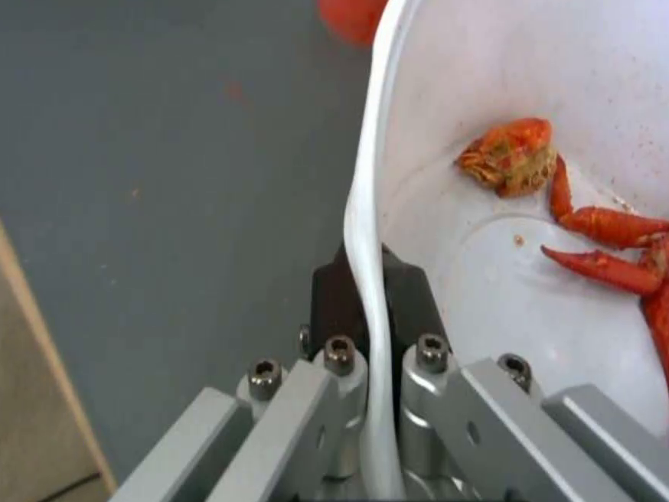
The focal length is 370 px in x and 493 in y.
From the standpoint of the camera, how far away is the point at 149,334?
0.16 m

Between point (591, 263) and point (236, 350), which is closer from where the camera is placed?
point (236, 350)

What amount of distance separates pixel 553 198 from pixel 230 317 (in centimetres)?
17.2

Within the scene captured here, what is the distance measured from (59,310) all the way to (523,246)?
0.715 ft

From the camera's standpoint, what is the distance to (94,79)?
0.20 m

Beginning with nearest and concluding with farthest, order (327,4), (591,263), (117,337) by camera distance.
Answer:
(117,337), (591,263), (327,4)

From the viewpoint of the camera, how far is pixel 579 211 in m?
0.20

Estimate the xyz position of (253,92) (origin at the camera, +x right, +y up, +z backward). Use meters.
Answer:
(-0.046, 0.067, -0.211)

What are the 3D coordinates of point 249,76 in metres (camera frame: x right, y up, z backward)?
(-0.049, 0.075, -0.214)

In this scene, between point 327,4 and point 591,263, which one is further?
point 327,4

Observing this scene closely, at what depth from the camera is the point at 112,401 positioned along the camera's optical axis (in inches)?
5.77

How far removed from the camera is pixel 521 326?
17.7 cm

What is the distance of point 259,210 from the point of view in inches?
7.28

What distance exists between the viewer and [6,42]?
20.3 cm

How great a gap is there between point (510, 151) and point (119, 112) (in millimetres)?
203

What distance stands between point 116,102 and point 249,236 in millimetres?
94

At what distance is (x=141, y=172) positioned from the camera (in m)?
0.18

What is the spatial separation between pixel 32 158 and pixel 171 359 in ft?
0.35

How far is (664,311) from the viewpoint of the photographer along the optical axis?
0.18 meters

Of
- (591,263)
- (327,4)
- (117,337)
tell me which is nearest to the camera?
(117,337)

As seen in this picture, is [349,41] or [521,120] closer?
[521,120]

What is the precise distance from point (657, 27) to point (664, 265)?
0.273 feet

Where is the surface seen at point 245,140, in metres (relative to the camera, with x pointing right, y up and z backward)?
(-0.048, 0.044, -0.198)
